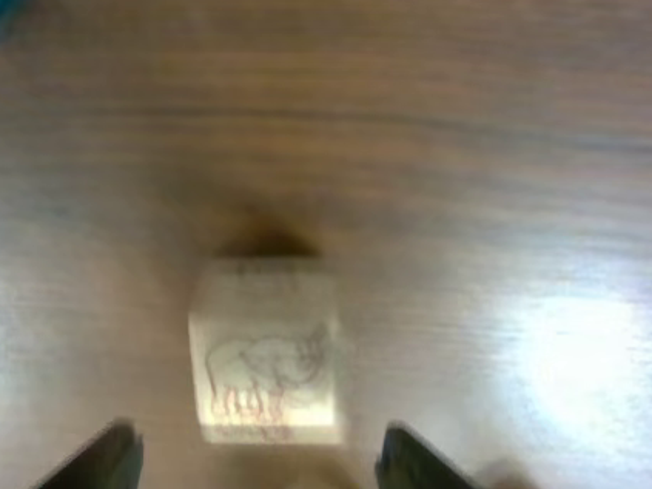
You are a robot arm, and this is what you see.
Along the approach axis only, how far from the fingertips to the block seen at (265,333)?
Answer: 0.8 in
